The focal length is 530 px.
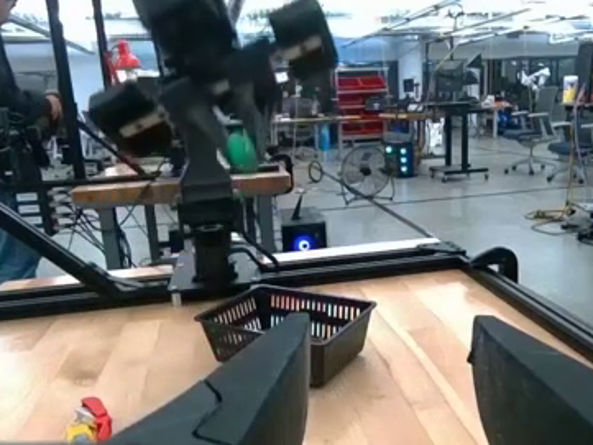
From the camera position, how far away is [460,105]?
4.913 m

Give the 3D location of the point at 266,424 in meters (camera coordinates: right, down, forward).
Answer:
(-0.004, 0.026, 0.068)

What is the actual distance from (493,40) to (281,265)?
4.824 m

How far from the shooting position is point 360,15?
4.786 metres

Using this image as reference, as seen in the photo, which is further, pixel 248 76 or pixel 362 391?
pixel 362 391

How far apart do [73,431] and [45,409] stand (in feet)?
0.220

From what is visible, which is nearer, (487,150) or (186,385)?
(186,385)

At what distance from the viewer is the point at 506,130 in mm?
5267

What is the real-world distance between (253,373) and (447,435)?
14.84 inches

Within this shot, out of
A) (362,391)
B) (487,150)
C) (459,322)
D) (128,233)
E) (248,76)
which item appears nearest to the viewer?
(248,76)

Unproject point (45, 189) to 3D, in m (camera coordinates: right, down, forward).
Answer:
(-0.933, -0.120, 2.098)

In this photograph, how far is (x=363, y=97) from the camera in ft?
16.181

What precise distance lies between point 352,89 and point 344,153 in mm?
594

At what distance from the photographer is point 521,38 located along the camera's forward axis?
4.871m

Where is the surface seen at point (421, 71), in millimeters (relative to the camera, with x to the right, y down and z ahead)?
(1177, -1412, 4979)

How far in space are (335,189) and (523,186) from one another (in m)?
1.882

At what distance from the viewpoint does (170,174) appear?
212.9 centimetres

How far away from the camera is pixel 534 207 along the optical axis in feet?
15.037

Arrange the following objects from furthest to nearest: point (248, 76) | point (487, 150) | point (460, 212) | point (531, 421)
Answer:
1. point (487, 150)
2. point (460, 212)
3. point (248, 76)
4. point (531, 421)

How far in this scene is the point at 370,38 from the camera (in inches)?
191.94

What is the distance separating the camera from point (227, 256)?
76.7 centimetres

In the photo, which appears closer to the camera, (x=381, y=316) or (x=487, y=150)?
(x=381, y=316)

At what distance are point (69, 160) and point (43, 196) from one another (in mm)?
183
